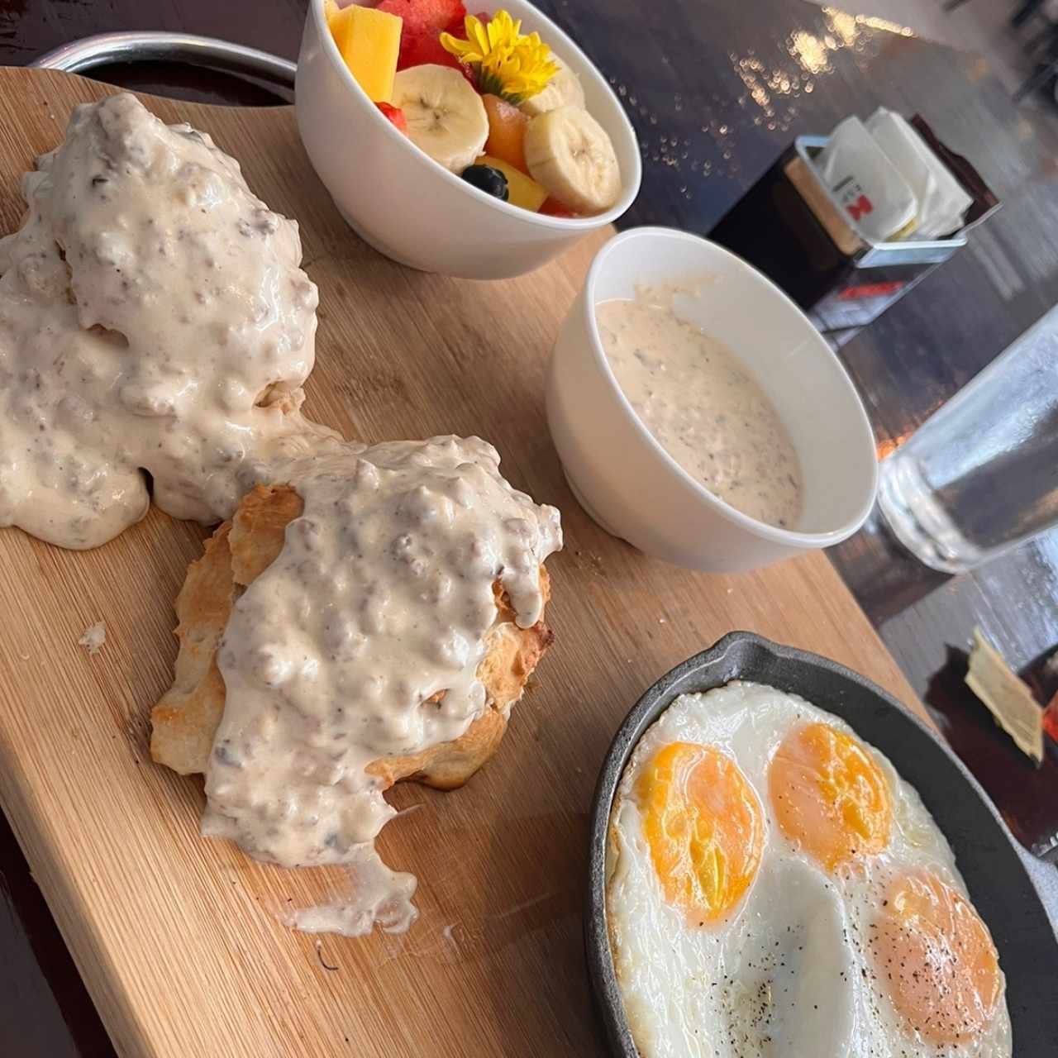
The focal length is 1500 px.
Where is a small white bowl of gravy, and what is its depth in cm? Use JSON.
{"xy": [706, 408], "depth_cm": 50.2}
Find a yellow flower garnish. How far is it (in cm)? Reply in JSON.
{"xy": [503, 56], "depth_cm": 47.7}
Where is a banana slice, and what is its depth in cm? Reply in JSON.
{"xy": [442, 114], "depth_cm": 47.3}
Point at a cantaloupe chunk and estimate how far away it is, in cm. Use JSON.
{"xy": [506, 131], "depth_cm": 48.6}
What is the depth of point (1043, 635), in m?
0.644
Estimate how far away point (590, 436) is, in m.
0.469
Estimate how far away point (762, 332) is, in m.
0.523
